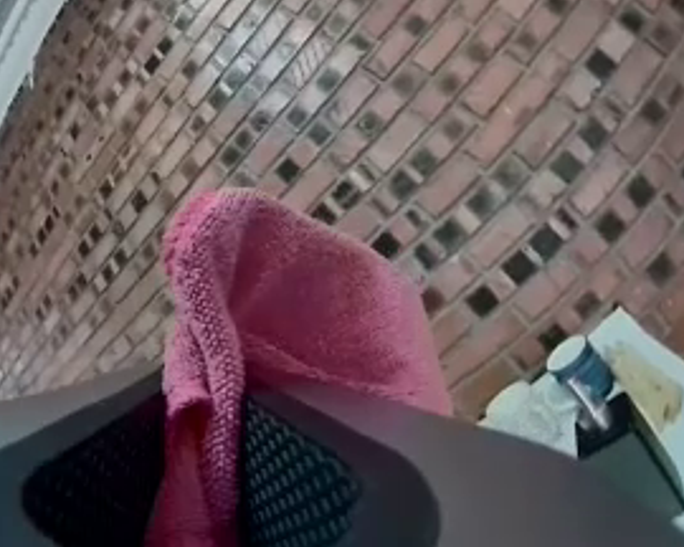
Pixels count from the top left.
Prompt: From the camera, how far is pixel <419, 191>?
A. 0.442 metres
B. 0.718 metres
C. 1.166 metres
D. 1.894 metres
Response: B.

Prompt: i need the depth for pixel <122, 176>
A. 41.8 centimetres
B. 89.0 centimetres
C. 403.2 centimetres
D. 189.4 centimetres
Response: B.

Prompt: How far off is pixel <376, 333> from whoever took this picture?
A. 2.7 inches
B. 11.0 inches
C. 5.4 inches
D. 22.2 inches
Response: C.

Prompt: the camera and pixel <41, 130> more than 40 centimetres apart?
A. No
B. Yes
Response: B.

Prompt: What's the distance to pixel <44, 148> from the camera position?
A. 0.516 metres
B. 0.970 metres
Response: B.

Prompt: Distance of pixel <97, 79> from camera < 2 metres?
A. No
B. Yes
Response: B.

